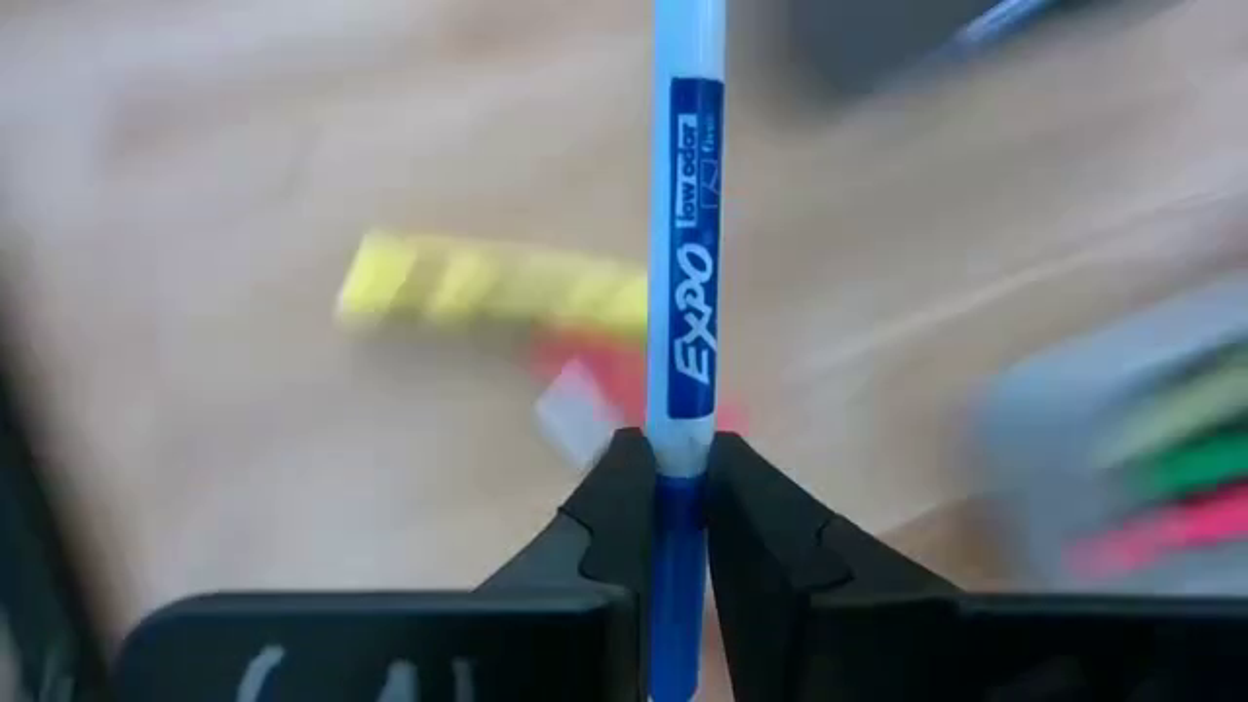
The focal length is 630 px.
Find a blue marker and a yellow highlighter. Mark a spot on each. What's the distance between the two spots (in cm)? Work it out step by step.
Blue marker: at (687, 156), depth ≈ 8.8 cm
Yellow highlighter: at (439, 279), depth ≈ 23.5 cm
Difference in the image plane ≈ 7.9 cm
Depth difference = 23.5 - 8.8 = 14.7 cm
Total distance = sqrt(difference in the image plane^2 + depth difference^2) = sqrt(7.9^2 + 14.7^2) = 16.7 cm
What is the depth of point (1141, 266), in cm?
26.2
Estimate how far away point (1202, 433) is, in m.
0.250
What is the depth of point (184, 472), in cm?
22.8
